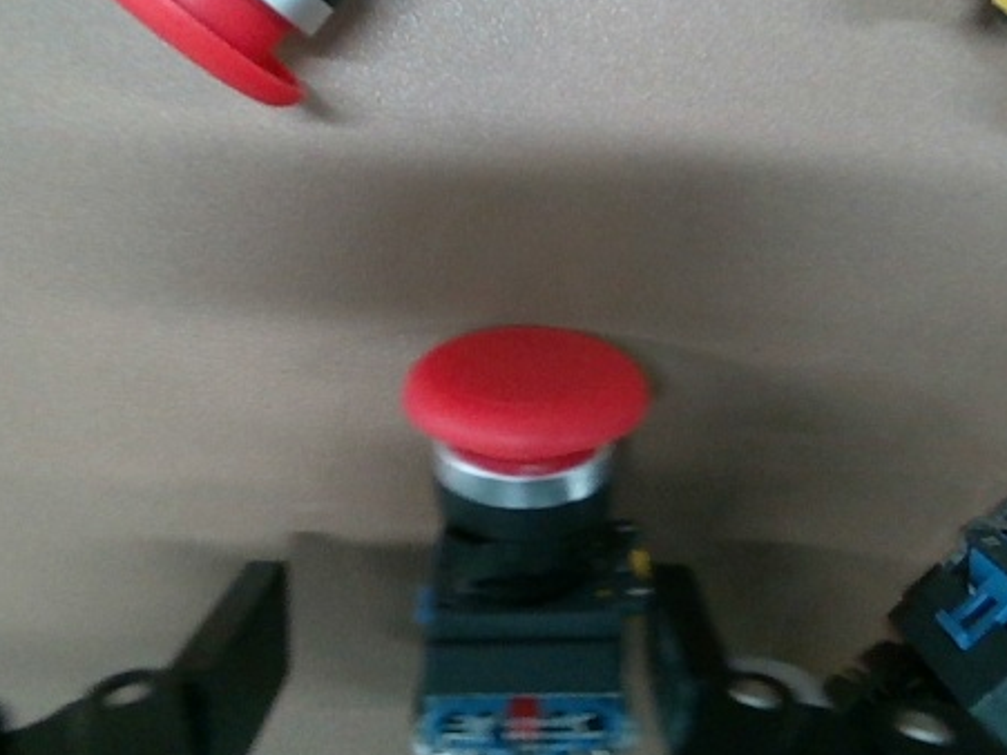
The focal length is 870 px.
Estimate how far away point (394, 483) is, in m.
0.16
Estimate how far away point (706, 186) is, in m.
0.15
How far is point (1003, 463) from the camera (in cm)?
16.7
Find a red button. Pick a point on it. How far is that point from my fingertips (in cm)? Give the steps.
Where the fingertips would meet: at (466, 602), depth ≈ 16.4 cm
Red button: at (521, 398), depth ≈ 13.6 cm
Forward = object depth − fingertip depth = 13.6 − 16.4 = -2.8 cm
Right of the fingertips ≈ 1.0 cm
Down from the fingertips ≈ -4.3 cm
Distance = √(forward² + right² + down²) = √((-2.8)² + 1.0² + (-4.3)²) = 5.2 cm
